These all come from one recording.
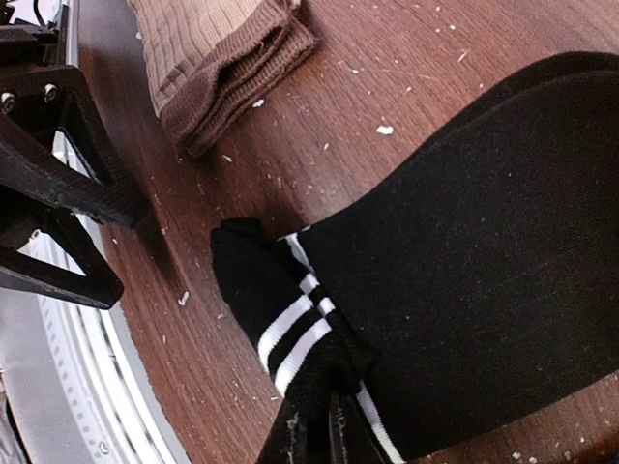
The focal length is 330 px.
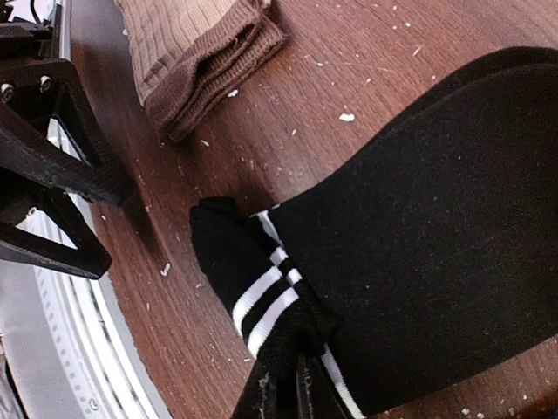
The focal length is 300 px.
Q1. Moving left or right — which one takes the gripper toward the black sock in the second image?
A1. right

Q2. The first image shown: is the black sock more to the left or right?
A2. right

